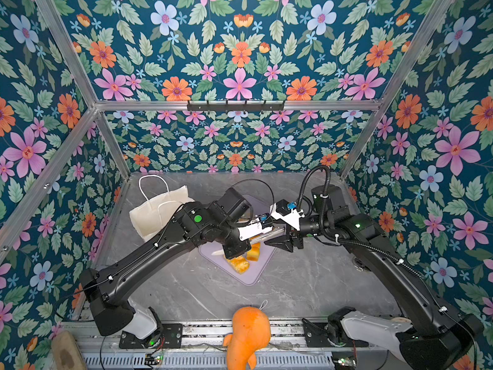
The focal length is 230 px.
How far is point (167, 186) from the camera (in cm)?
76.8
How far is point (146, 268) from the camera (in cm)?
41.8
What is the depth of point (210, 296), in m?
0.846
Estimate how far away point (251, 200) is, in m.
1.112
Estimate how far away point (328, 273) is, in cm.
89.4
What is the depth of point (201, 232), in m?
0.445
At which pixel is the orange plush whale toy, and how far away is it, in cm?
(251, 332), 68.7 cm
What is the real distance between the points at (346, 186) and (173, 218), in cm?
110.4
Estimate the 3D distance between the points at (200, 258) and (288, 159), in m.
0.680
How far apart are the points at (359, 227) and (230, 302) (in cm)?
54.1
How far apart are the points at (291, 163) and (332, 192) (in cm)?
71.7
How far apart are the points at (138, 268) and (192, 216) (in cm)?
13.5
